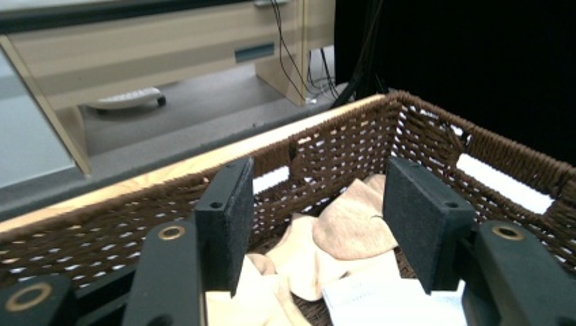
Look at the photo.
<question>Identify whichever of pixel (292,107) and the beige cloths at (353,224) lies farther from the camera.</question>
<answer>pixel (292,107)</answer>
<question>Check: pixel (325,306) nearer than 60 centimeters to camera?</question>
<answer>Yes</answer>
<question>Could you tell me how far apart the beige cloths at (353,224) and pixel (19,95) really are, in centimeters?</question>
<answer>129.9</answer>
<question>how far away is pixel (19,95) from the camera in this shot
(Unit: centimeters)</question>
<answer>104.1</answer>
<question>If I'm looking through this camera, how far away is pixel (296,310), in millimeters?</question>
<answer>249</answer>
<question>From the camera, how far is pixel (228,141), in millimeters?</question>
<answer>1500</answer>
